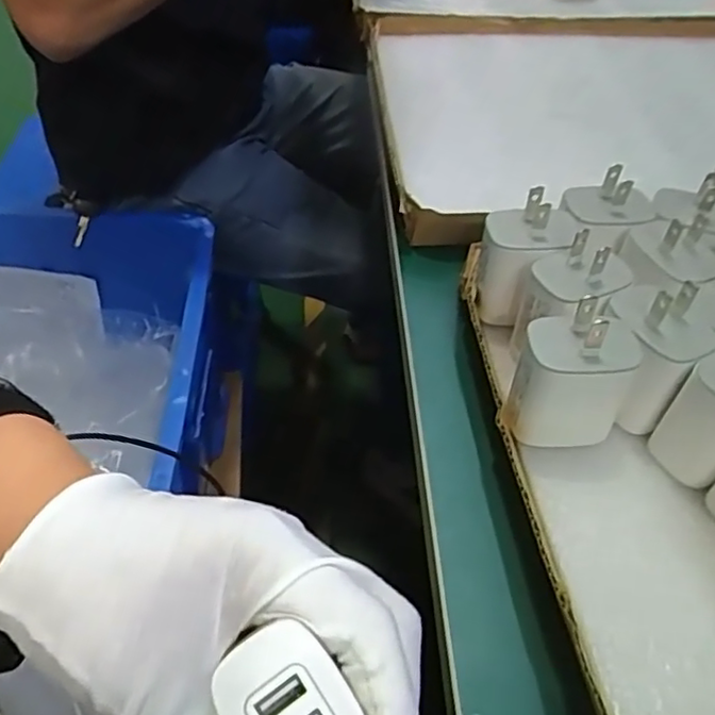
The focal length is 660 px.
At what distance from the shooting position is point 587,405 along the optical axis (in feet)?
0.835

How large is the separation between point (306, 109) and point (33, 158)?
1.574 feet

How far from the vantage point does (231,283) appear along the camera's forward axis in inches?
46.81

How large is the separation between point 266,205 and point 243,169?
0.219 ft

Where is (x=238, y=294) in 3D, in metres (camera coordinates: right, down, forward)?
(-0.221, -0.118, 1.220)

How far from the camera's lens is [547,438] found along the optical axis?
0.264 meters

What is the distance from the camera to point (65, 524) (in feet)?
0.616

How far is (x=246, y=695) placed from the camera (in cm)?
15.6

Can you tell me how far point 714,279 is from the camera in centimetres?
26.8

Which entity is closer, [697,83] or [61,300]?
[697,83]

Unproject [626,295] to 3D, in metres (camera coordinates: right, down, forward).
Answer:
(0.106, -0.025, 0.259)

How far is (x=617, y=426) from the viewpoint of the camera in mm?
270

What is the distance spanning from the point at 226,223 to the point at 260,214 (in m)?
0.045

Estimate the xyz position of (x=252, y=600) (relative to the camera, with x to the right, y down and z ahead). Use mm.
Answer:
(-28, 65, 174)

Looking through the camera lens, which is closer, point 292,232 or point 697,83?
point 697,83

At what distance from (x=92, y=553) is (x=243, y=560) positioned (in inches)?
1.66

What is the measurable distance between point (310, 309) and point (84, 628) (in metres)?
1.233

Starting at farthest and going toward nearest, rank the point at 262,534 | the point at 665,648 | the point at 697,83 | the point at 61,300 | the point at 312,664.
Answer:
the point at 61,300 > the point at 697,83 > the point at 665,648 > the point at 262,534 > the point at 312,664

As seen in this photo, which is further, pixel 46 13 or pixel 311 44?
pixel 311 44

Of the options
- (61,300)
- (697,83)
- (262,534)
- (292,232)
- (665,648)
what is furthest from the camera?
(61,300)

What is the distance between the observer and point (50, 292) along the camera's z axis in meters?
0.801

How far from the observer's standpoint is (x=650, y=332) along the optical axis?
0.806ft

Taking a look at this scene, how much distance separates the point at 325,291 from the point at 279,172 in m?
0.150
